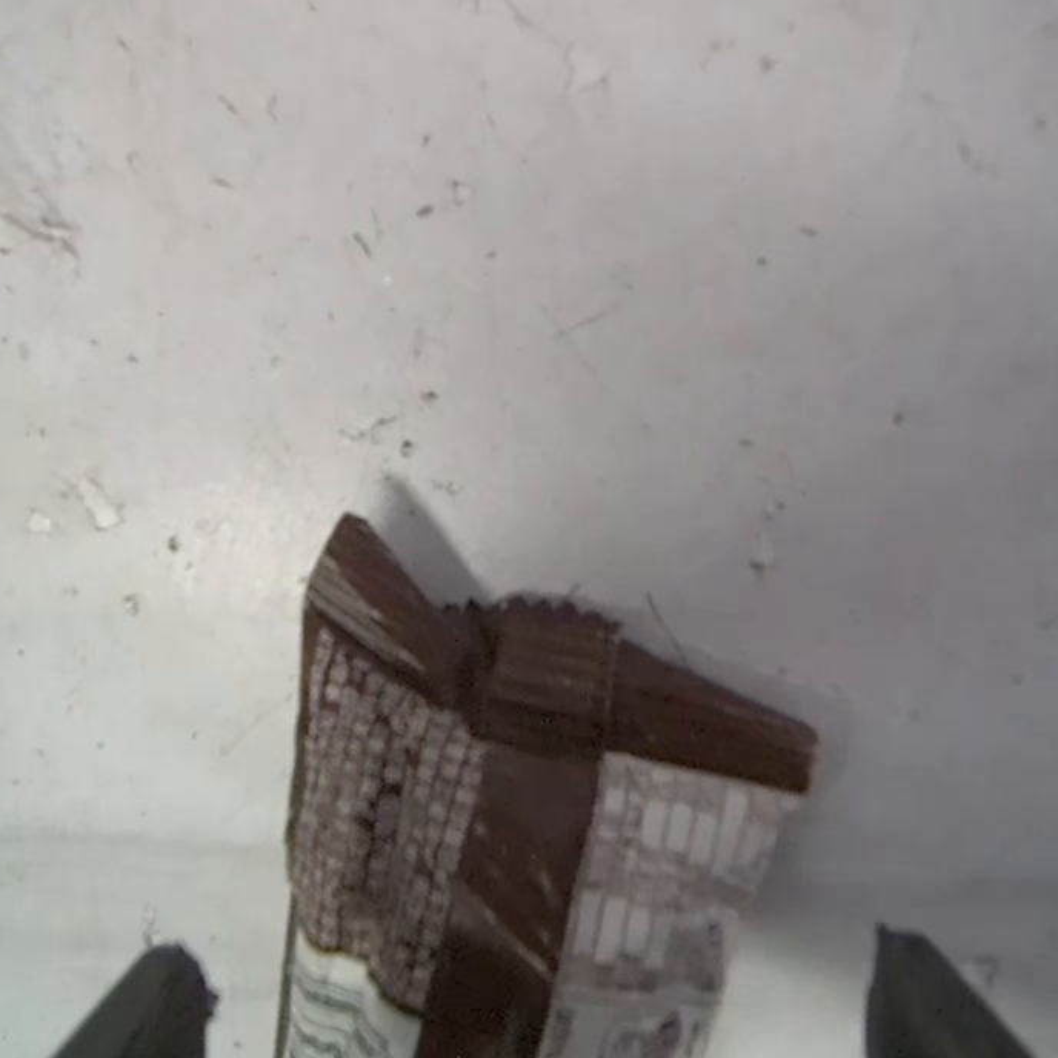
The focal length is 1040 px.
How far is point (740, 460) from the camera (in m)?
0.113
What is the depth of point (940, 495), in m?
0.108
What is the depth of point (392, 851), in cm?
10.9
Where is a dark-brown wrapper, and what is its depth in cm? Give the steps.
Pixel: (469, 912)
Opposite edges: (286, 931), (724, 963)
Size in the image = √((724 - 286)² + (963 - 931)²) = 439 px
True size ≈ 4.8 cm
Distance from the camera = focal length · true size / size in the image = 1040 · 4.8 / 439 = 11.4 cm
